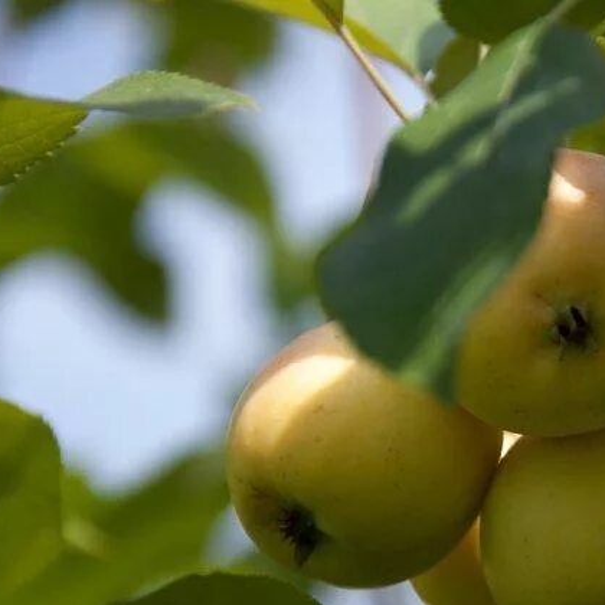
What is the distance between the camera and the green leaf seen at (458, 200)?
approx. 0.375 metres
